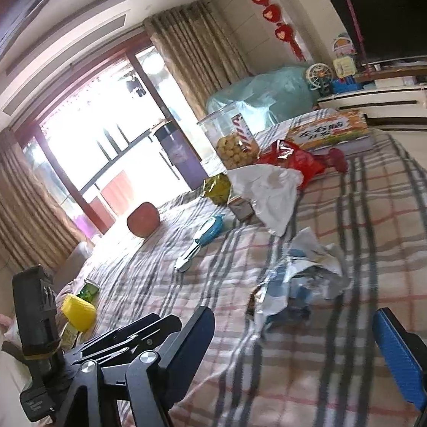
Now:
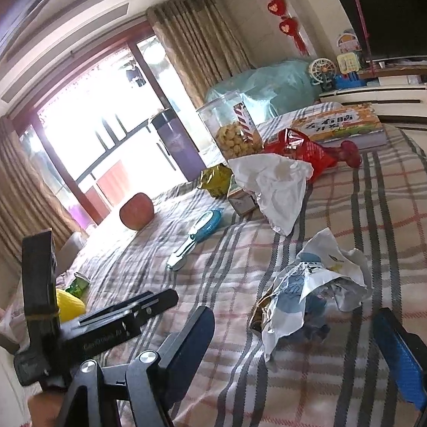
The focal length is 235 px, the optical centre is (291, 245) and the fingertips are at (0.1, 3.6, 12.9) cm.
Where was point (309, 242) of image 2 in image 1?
[294, 240]
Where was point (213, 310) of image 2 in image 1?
[215, 306]
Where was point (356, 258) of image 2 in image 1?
[334, 252]
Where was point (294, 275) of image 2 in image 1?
[281, 267]
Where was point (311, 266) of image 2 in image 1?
[294, 258]
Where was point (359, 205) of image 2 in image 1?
[343, 207]
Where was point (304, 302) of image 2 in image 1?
[287, 287]
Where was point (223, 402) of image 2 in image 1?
[224, 381]
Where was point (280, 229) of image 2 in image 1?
[275, 231]
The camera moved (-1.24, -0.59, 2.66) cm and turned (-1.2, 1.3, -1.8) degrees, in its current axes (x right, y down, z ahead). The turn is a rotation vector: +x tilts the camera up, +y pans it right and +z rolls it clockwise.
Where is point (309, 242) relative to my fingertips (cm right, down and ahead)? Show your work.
Same point in image 1: (294, 240)
Lens distortion: small
Corrected for the turn = (294, 240) rotated by (1.2, -1.3, 1.8) degrees = (289, 235)
Disparity in x = 289 − 309 = -20 px
Pixels from centre = 289 − 291 = -2 px
Depth = (focal length × move right − pixels from centre × move ahead) ÷ disparity = (235 × (-1.24) − (-2) × 2.66) ÷ (-20) = (-291.4 − (-5.32)) ÷ (-20) = -286.08 ÷ (-20) = 14.3 cm
Right of the camera = (x − centre x) × depth ÷ focal length = (309 − 291) × 14.3 ÷ 235 = 1.1 cm
Down from the camera = (y − centre y) × depth ÷ focal length = (242 − 245) × 14.3 ÷ 235 = -0.2 cm
Offset = (right, down, depth) − fingertips = (1.1, -0.2, 14.3) − (0.1, 3.6, 12.9) = (1.0, -3.8, 1.4) cm
Between the fingers? no
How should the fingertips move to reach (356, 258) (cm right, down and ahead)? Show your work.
Same point in image 1: (334, 252)
Lens distortion: small
Corrected for the turn = (334, 252) rotated by (1.2, -1.3, 1.8) degrees = (328, 248)
Disparity in x = 328 − 356 = -28 px
Pixels from centre = 328 − 291 = 37 px
Depth = (focal length × move right − pixels from centre × move ahead) ÷ disparity = (235 × (-1.24) − 37 × 2.66) ÷ (-28) = (-291.4 − 98.42) ÷ (-28) = -389.82 ÷ (-28) = 13.9 cm
Right of the camera ≈ 4.0 cm
Down from the camera ≈ 0.8 cm
Offset = (right, down, depth) − fingertips = (4.0, 0.8, 13.9) − (0.1, 3.6, 12.9) = (3.9, -2.8, 1.0) cm
Between the fingers? no
